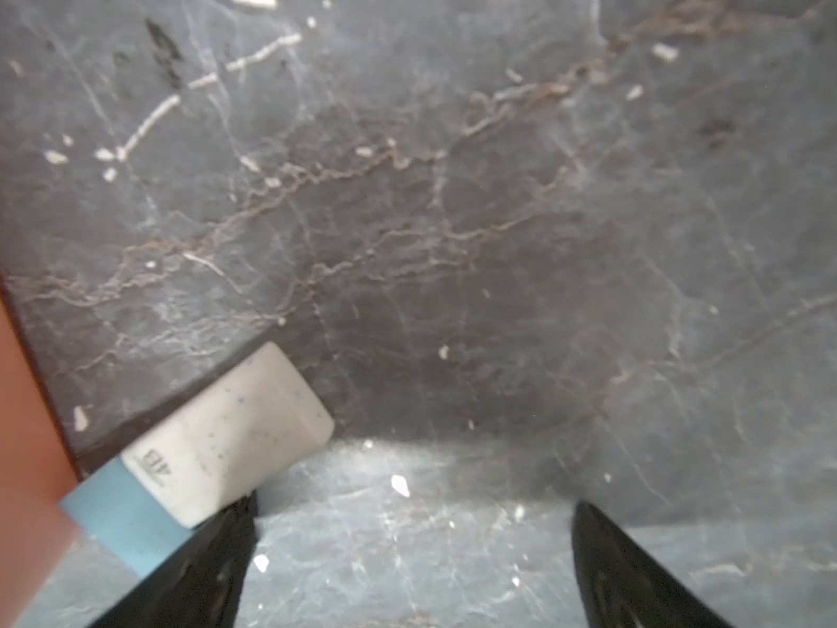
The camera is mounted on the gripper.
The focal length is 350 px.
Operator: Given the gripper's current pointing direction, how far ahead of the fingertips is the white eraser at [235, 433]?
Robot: 0.007 m
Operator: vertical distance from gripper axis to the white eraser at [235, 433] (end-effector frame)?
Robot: 0.021 m up
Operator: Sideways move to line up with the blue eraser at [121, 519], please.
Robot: 0.079 m to the left
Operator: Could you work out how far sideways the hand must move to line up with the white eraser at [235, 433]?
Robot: 0.048 m to the left
